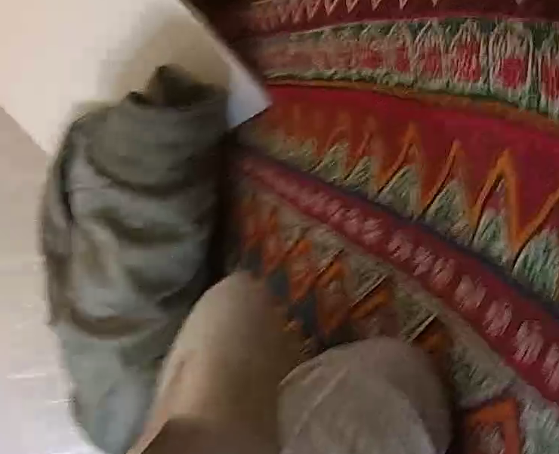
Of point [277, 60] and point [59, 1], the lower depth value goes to point [277, 60].
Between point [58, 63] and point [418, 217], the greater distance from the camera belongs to point [58, 63].
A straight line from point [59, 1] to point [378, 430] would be 446 millimeters long.
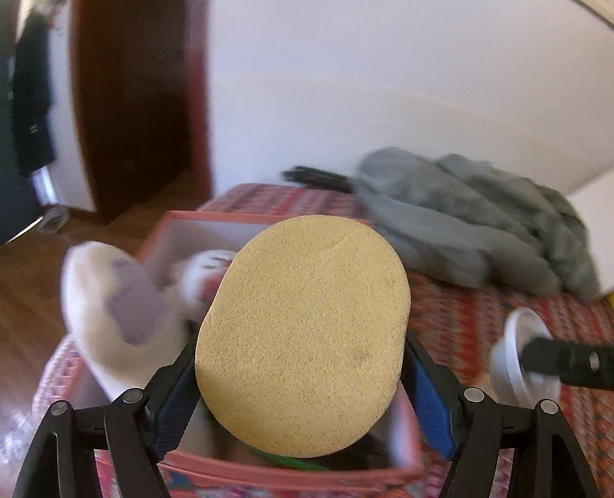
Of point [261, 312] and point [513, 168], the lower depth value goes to point [261, 312].
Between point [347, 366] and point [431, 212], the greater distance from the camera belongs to point [431, 212].
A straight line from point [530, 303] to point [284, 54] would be 860 millimeters long.
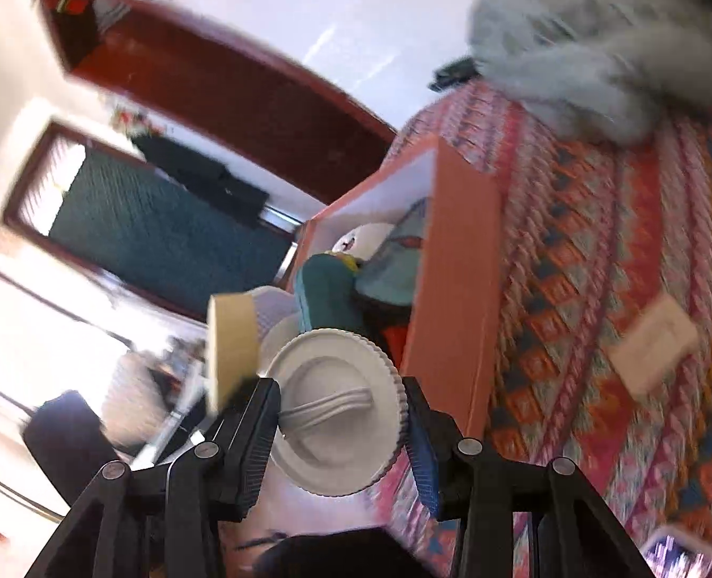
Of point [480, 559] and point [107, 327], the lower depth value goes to point [480, 559].
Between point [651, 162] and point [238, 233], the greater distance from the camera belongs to point [238, 233].
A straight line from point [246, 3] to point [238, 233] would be 1695 millimeters long.
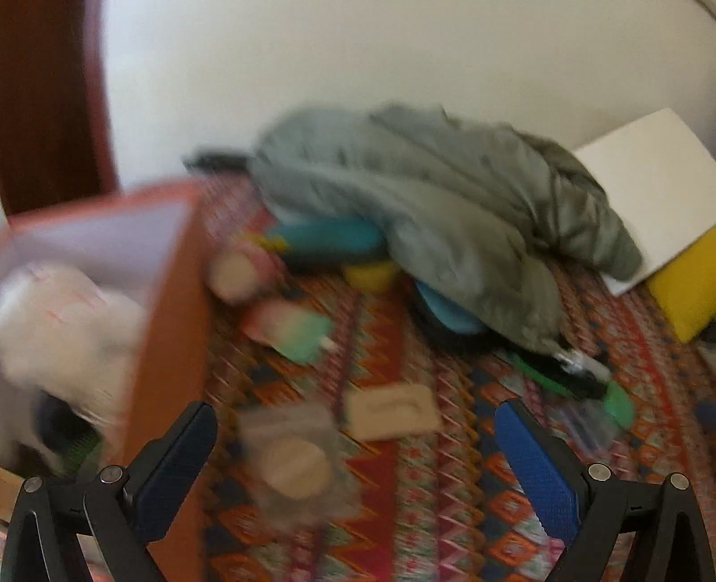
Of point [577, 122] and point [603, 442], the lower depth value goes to point [603, 442].
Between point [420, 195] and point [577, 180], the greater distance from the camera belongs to point [577, 180].
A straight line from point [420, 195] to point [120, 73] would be 807 millimeters long.
